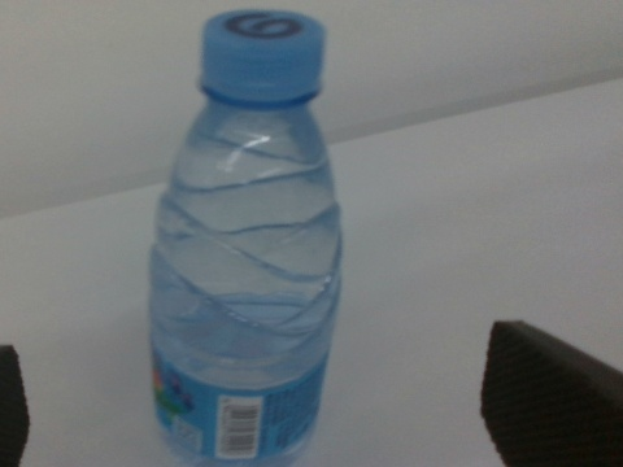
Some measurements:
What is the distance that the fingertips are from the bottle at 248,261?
approx. 5.8 cm

